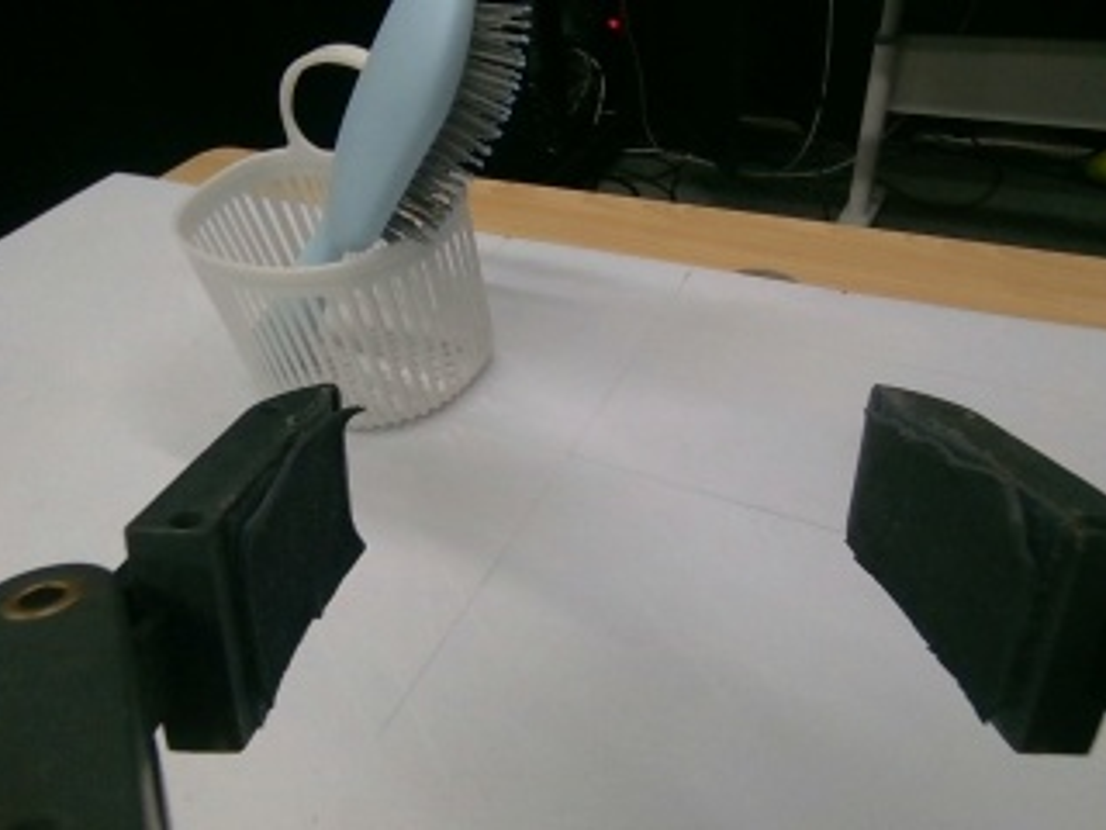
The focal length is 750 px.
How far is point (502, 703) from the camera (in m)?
0.242
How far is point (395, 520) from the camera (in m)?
0.307
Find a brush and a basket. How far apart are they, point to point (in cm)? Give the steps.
Brush: at (426, 112), depth ~ 23.1 cm
Basket: at (368, 323), depth ~ 30.0 cm
Gap in the image plane ~ 6.6 cm
Depth gap = 30.0 - 23.1 = 6.9 cm
Total distance = sqrt(gap in the image plane**2 + depth gap**2) = sqrt(6.6**2 + 6.9**2) = 9.5 cm
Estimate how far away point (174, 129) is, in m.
1.369
